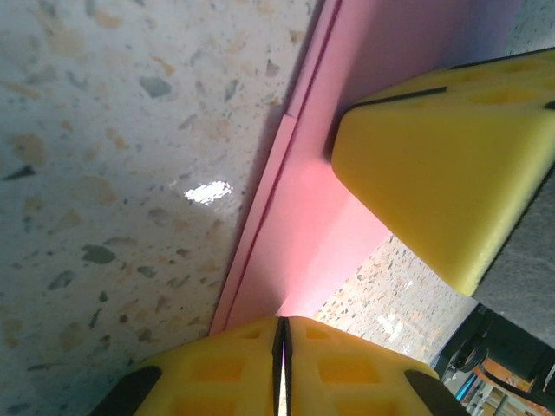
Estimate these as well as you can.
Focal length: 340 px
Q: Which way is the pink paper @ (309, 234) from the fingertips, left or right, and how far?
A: Right: 0.7 centimetres.
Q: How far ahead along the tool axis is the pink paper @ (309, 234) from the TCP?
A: 0.7 centimetres.
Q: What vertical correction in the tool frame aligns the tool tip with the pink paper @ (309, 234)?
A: Up: 2.7 centimetres.
